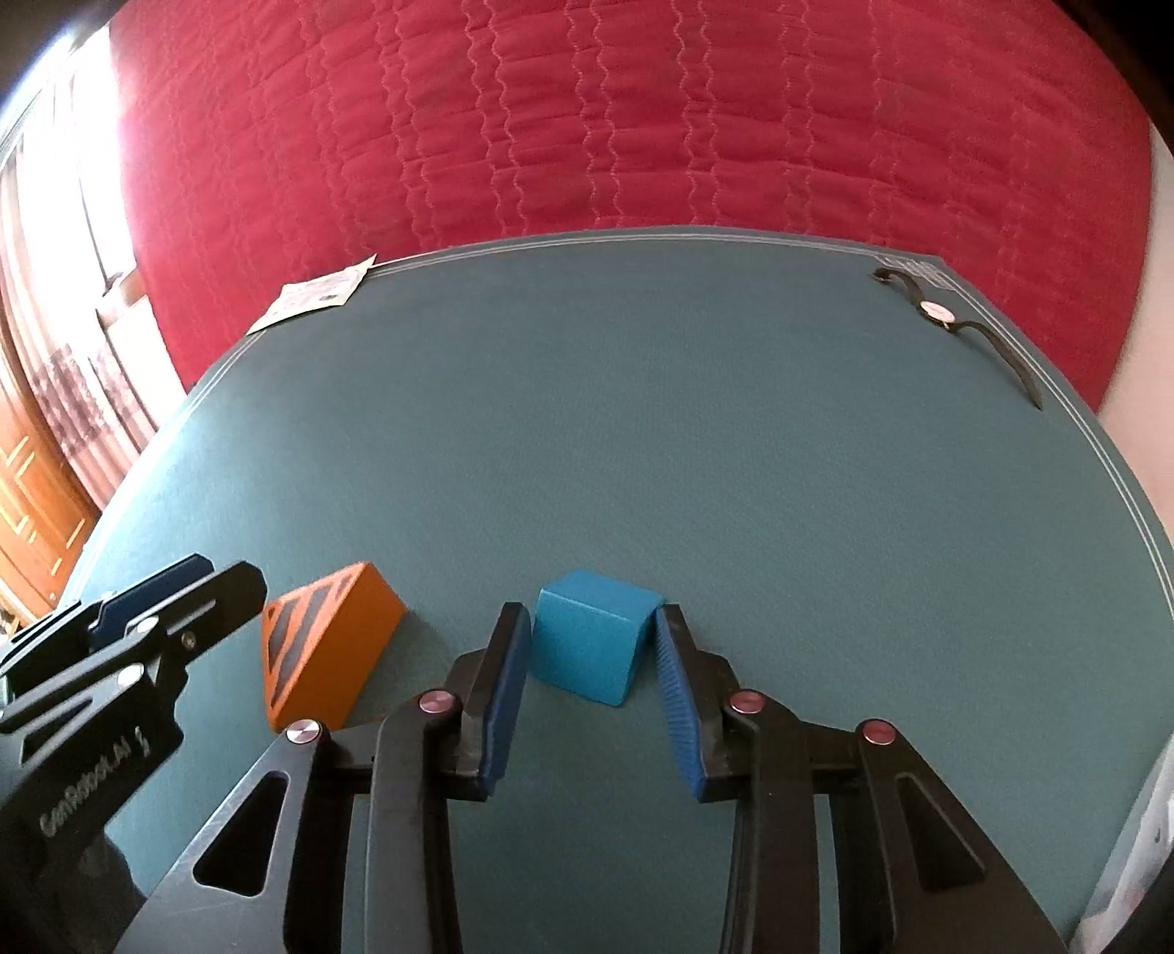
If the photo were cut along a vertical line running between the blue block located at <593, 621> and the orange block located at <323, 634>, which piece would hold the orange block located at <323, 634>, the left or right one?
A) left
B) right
A)
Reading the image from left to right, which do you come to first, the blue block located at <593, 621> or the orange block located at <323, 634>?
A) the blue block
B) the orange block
B)
